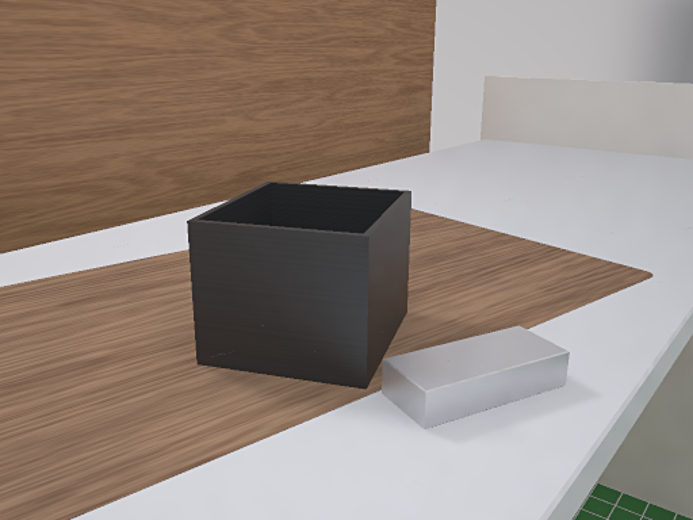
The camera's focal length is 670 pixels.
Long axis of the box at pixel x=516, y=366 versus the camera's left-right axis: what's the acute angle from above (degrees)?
28°
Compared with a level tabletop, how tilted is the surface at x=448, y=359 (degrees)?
0°
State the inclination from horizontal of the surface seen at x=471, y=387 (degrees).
89°
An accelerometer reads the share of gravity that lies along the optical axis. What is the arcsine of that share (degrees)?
18°
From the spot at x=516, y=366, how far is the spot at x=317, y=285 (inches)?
4.8 inches
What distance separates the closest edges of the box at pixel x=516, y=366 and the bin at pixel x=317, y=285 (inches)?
0.4 inches
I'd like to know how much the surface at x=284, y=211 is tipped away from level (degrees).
90°
